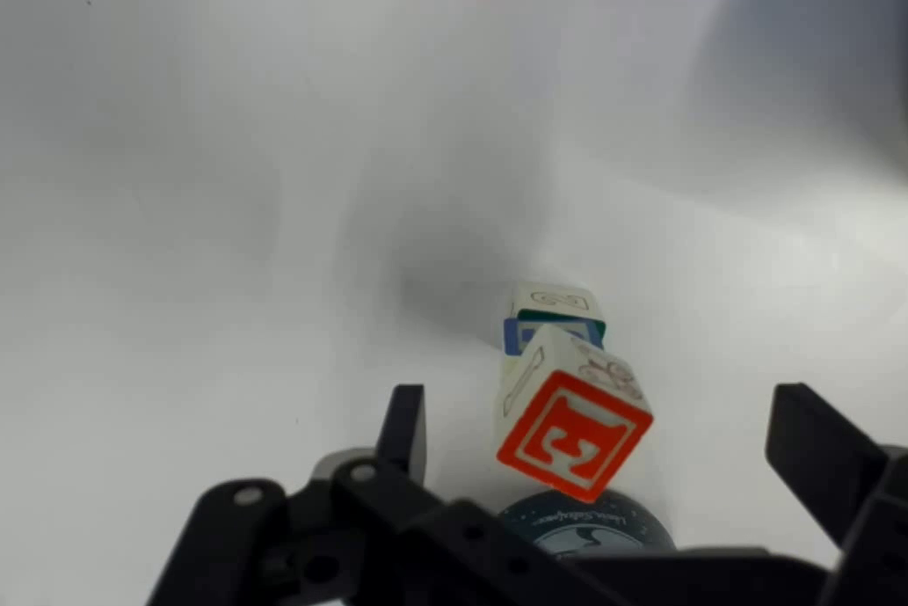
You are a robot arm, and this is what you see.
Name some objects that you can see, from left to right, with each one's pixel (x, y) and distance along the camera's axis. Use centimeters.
red letter toy block: [570, 412]; 16.0 cm
blue and green toy block: [575, 310]; 22.2 cm

